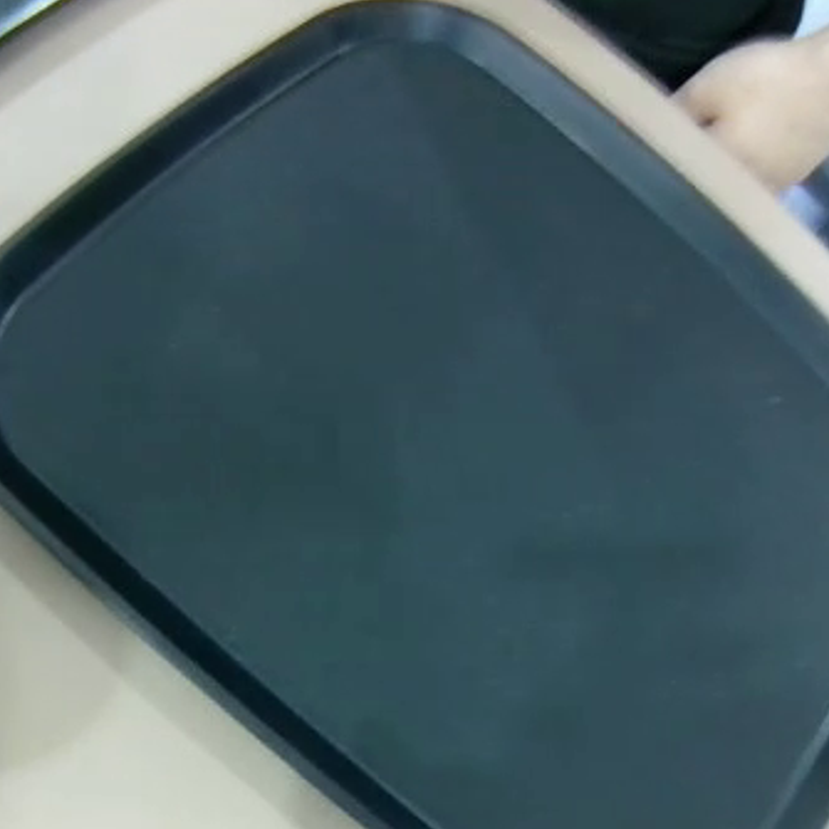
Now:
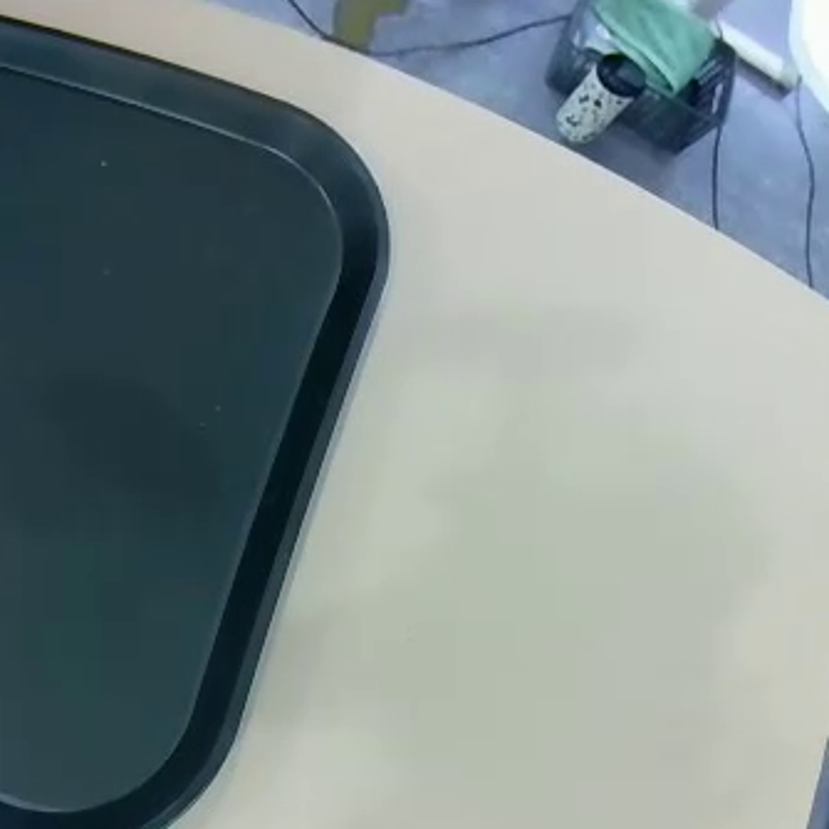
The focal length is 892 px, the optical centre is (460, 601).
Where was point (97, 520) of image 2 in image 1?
[712, 714]
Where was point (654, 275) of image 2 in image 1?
out of view
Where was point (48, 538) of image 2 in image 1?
[671, 713]
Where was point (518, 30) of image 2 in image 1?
out of view
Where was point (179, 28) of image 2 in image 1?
out of view
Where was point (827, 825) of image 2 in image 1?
out of view
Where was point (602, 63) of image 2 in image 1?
out of view
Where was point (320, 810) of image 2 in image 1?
out of view
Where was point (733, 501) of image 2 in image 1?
out of view
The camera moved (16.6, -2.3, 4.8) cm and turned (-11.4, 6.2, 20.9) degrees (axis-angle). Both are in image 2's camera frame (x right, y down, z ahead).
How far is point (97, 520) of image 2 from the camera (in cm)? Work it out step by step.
In image 1: (712, 714)
Lens distortion: too large to triangulate
Depth ≈ 26.2 cm
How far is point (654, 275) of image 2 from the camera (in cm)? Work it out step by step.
In image 1: out of view, so can't triangulate
Depth ≈ 34.1 cm
